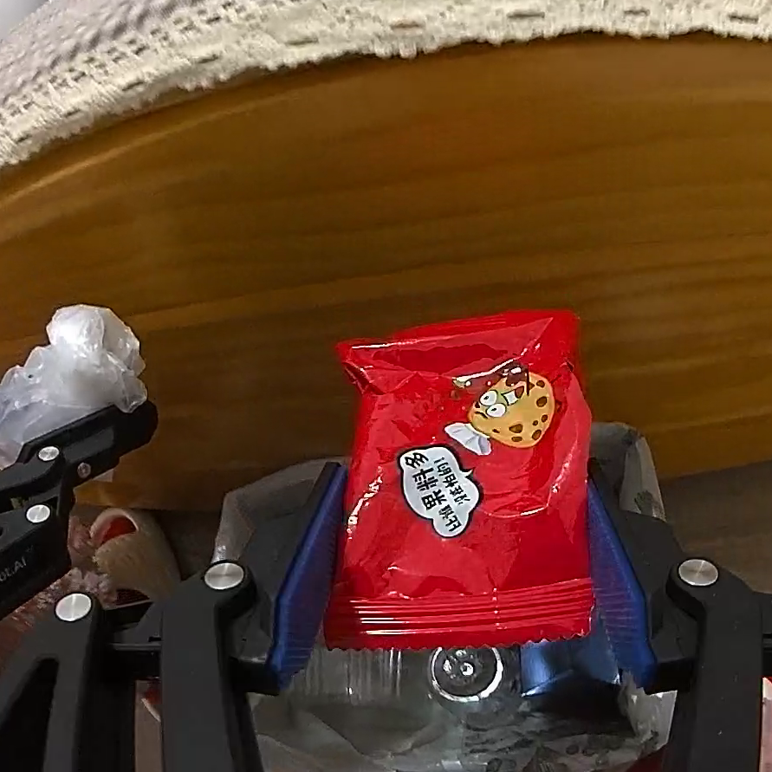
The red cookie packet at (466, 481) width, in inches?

~2.1 inches

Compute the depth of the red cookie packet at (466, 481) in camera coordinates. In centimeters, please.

~11.1 centimeters

